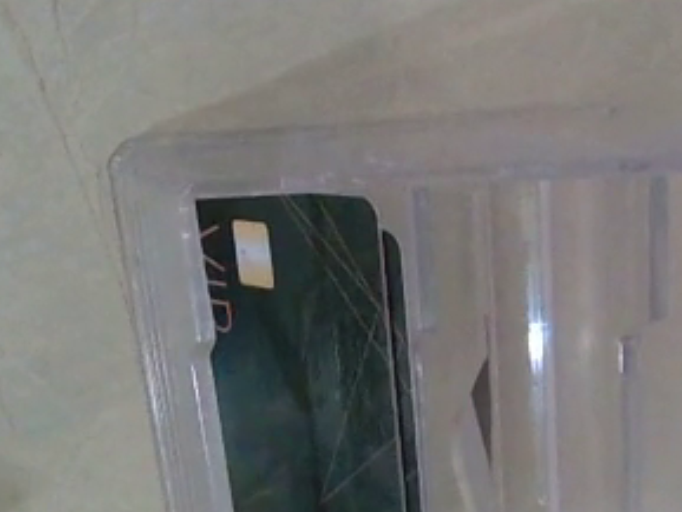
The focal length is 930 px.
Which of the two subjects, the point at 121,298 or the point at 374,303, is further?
the point at 121,298

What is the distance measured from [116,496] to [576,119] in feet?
0.392

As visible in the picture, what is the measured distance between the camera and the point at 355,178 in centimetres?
17.3

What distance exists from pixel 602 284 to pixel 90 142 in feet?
0.334

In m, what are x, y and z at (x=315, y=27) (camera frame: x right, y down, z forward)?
(-0.004, -0.042, 0.174)

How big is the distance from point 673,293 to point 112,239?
0.112m

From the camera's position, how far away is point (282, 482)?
0.158 meters

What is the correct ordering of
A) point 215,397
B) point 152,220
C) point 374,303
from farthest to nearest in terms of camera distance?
1. point 152,220
2. point 215,397
3. point 374,303

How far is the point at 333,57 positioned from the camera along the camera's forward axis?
17.5cm

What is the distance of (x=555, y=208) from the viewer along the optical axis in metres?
0.181

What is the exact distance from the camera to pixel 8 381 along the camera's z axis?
187 millimetres

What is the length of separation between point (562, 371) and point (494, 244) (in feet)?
0.103

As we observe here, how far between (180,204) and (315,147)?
0.027 meters

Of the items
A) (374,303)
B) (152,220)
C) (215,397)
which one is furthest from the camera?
(152,220)

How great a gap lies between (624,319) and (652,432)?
28mm

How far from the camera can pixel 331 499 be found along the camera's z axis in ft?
0.504

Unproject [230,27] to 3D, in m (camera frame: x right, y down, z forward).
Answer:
(-0.019, -0.041, 0.173)

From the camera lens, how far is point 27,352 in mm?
186

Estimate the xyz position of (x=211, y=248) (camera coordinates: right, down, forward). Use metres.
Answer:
(-0.020, -0.001, 0.153)

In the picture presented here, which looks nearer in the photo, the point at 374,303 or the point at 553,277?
the point at 374,303

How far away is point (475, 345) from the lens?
18.6cm

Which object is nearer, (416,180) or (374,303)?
(374,303)

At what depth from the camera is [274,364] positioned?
152 mm
